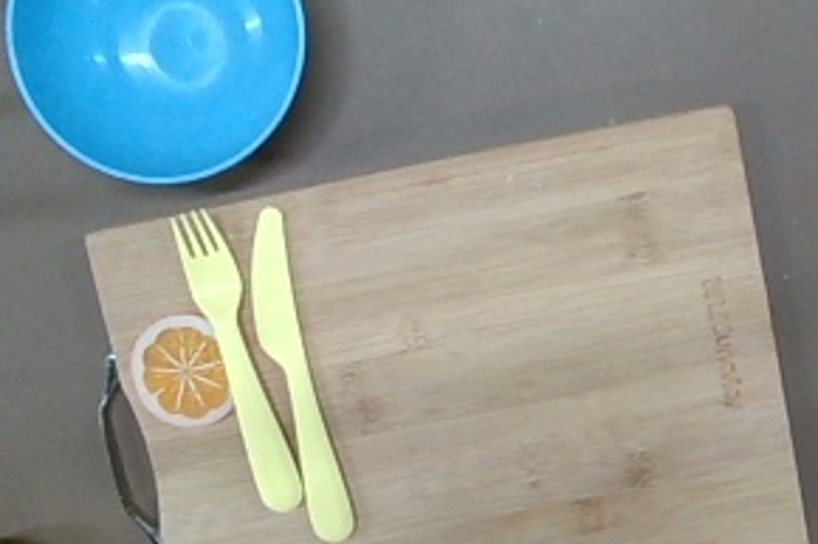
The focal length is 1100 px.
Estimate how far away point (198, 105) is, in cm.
53.5
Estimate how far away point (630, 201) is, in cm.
54.8
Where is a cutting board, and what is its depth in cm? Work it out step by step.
Location: (537, 328)
Edges: (148, 450), (771, 329)
Span in pixels = √((771 - 148)² + (450 - 329)²) = 635 px
True span ≈ 32.3 cm
Distance = focal length · true span / span in pixels = 1100 · 32.3 / 635 = 56.0 cm
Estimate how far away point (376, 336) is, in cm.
55.3
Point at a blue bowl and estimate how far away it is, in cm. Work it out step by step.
Location: (156, 12)
Edges: (7, 32), (306, 32)
Span in pixels = 306 - 7 = 299 px
True span ≈ 13.4 cm
Distance = focal length · true span / span in pixels = 1100 · 13.4 / 299 = 49.3 cm
